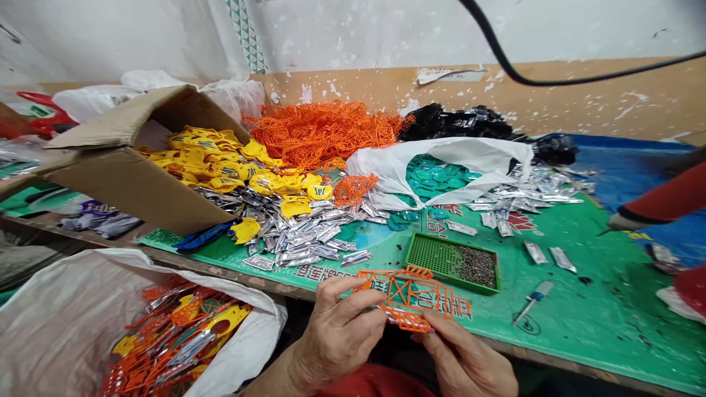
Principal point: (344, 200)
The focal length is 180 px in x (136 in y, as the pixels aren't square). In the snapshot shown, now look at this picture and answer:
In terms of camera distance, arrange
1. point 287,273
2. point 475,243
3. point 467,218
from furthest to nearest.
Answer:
point 467,218
point 475,243
point 287,273

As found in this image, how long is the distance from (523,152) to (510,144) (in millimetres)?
37

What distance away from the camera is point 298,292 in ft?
0.921

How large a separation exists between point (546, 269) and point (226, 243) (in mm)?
612

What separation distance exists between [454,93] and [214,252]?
990mm

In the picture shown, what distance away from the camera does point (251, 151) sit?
1.647 feet

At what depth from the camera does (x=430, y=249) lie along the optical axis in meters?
0.331

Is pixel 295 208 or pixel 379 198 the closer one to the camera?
pixel 295 208

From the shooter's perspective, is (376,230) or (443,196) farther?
(443,196)

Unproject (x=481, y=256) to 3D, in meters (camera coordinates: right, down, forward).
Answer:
(0.238, 0.128, 0.304)

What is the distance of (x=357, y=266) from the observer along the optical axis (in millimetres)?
320

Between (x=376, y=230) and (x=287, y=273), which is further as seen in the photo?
(x=376, y=230)

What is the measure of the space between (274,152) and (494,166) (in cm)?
65.8

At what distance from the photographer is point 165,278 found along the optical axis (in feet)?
1.448

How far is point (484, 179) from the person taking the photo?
17.22 inches

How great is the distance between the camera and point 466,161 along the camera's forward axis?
0.497 m

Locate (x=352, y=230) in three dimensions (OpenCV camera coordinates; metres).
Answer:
(0.016, 0.087, 0.386)

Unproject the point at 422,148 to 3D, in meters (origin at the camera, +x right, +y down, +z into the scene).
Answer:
(0.192, -0.173, 0.433)

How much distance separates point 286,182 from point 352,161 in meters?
0.216

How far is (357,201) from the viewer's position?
1.479 feet

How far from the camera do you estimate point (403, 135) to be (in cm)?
61.4

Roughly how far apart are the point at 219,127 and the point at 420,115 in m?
0.643

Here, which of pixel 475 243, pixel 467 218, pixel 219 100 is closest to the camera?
pixel 475 243
